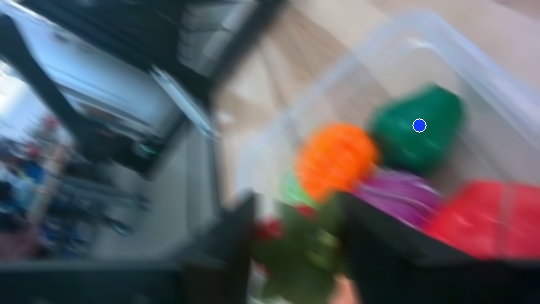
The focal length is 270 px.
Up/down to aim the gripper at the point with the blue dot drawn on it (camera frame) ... up
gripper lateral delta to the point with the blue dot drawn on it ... right 3 in
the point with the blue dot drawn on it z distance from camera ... 6 in
